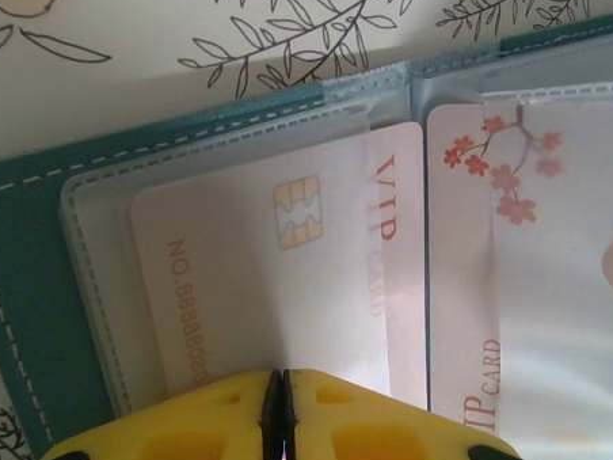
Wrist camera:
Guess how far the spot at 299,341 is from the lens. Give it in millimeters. 93 millimeters
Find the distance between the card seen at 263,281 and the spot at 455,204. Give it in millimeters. 39 millimeters
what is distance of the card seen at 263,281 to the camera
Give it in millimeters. 87 millimeters
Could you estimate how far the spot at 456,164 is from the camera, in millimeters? 97 millimeters
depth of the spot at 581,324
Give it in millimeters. 101 millimeters
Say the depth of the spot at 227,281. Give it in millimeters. 84 millimeters
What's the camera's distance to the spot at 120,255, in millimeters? 75 millimeters
